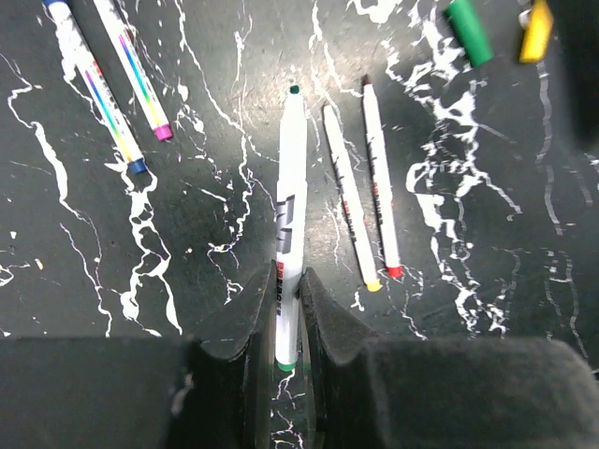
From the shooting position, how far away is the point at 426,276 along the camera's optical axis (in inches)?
10.53

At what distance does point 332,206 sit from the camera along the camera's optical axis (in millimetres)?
249

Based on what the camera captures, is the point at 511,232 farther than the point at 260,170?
Yes

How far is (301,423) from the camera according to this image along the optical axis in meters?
0.284

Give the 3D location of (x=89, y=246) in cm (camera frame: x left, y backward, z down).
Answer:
(13.4, -24.0, 1.3)

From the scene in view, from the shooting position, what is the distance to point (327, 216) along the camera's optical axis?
0.822 ft

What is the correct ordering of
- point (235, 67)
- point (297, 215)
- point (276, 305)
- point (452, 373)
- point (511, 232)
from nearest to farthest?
point (452, 373) → point (297, 215) → point (276, 305) → point (235, 67) → point (511, 232)

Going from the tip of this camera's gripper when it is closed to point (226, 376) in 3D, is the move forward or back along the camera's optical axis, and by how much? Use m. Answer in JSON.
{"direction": "back", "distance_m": 0.102}

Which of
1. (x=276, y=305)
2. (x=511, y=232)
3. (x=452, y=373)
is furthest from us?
(x=511, y=232)

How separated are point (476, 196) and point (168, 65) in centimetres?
22.2

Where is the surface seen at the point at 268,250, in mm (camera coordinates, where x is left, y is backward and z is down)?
(17, -252, 16)

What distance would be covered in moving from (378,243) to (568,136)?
15.3 cm

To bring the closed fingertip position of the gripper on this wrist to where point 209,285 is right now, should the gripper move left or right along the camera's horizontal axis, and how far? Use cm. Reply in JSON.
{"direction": "left", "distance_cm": 5.6}

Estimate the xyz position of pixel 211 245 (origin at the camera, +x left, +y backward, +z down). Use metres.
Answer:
(0.054, -0.247, 0.013)

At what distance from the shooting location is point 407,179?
0.251 meters

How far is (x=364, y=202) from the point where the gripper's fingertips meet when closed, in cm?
11.9

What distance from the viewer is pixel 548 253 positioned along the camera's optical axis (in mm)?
273

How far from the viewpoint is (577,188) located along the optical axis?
264mm

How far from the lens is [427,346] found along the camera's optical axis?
34 mm

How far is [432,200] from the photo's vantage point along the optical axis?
256 mm

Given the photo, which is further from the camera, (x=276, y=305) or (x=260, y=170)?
(x=260, y=170)

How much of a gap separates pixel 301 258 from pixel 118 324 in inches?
6.98

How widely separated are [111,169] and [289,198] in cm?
16.0

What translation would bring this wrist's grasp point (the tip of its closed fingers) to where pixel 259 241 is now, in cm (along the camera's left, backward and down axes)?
(2.1, -10.1, -0.9)

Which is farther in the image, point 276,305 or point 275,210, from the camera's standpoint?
point 275,210

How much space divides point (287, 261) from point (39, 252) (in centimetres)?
19.2

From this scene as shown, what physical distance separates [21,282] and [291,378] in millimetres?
197
